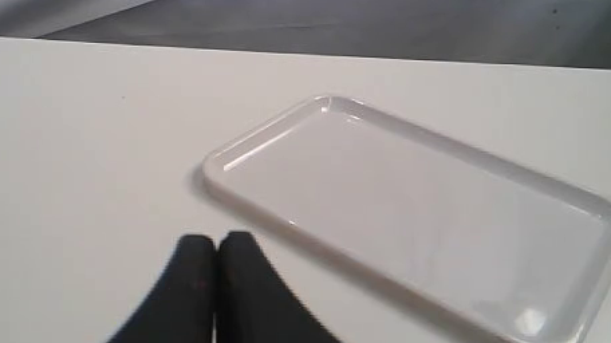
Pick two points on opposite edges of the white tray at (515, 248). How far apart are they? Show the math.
True size ≈ 26.0 cm
Edge pixels: (253, 130), (604, 291)
Size in pixels = √((604 − 253)² + (291 − 130)²) = 386 px
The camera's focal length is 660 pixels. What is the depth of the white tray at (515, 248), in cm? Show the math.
Distance from the camera = focal length × true size ÷ size in pixels = 660 × 26.0 ÷ 386 = 44.5 cm
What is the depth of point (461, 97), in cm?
63.7
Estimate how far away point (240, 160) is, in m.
0.511
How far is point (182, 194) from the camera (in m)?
0.466
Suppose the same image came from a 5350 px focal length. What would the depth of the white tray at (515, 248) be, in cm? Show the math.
Distance from the camera = focal length × true size ÷ size in pixels = 5350 × 26.0 ÷ 386 = 360.4 cm
